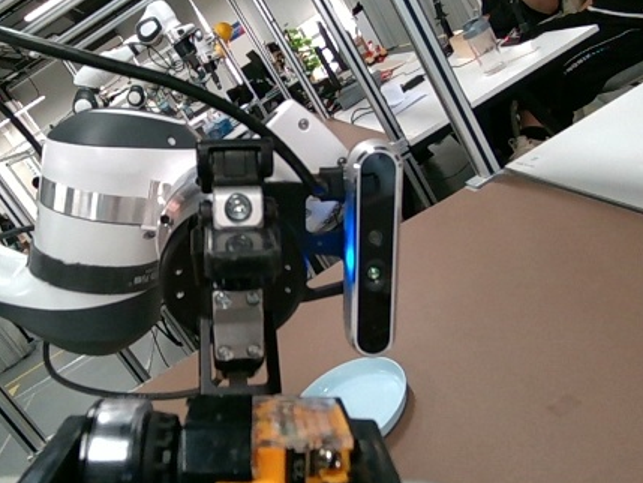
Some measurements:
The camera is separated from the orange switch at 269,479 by 0.13 m.
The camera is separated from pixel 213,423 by 0.14 m.
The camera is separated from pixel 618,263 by 0.80 m.
